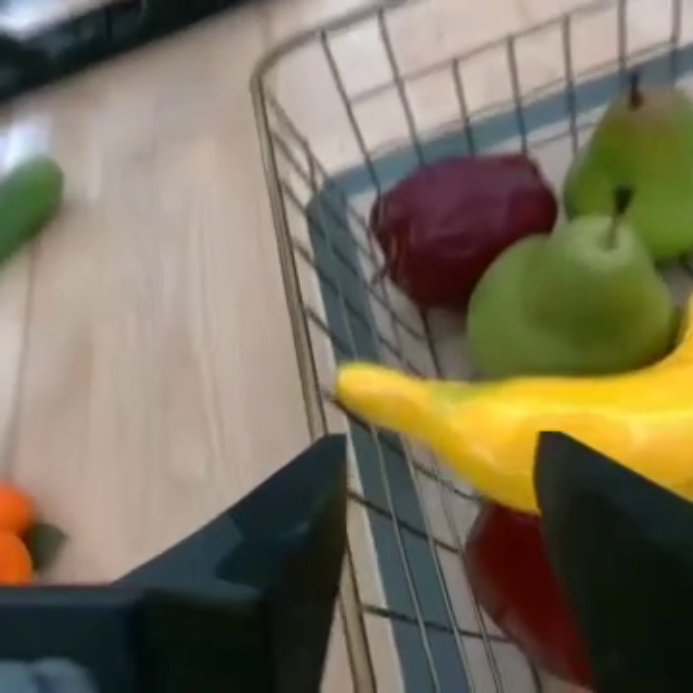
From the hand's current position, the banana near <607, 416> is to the right.
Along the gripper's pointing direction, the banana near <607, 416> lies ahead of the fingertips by three centimetres.
